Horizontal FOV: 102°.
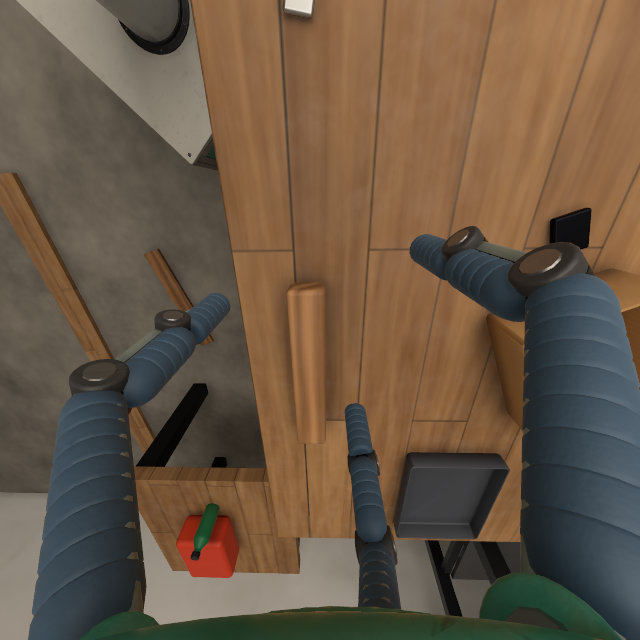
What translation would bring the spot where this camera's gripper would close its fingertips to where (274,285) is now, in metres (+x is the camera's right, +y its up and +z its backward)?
(-0.084, 0.065, -0.271)

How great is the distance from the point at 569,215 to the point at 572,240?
0.039 m

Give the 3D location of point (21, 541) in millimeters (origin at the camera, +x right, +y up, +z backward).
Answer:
(-2183, -1620, -1884)

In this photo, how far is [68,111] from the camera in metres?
1.030

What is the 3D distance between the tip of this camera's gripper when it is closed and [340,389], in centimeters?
39.3

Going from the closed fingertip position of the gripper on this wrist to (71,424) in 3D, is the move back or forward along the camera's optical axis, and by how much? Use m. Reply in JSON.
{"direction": "back", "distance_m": 0.099}

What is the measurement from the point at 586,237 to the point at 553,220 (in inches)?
2.32

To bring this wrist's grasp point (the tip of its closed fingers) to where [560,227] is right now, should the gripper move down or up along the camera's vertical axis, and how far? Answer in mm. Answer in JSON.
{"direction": "up", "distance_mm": 141}

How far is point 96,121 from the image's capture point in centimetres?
104.2

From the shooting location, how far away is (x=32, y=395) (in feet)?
5.595

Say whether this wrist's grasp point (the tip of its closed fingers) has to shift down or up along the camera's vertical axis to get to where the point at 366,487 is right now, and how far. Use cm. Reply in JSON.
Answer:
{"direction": "down", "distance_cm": 8.4}

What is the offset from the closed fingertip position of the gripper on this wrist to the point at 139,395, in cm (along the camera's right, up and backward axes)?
(-6.8, -1.9, 8.0)

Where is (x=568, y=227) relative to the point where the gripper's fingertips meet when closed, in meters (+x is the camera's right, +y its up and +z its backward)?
(0.355, 0.141, -0.209)

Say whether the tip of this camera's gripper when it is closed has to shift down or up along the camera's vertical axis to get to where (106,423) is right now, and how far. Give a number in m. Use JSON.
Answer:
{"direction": "down", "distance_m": 0.022}

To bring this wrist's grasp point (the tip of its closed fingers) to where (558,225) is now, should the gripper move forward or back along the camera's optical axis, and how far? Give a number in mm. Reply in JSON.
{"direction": "forward", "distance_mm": 208}

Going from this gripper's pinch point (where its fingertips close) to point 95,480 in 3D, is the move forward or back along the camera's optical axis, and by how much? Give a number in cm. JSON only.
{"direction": "back", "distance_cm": 11.0}

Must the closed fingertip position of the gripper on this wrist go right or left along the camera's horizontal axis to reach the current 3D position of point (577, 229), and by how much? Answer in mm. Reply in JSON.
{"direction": "right", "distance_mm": 369}

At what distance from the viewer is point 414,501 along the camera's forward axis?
2.268ft

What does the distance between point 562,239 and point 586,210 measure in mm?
43

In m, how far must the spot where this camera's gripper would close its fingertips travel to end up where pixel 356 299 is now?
0.287
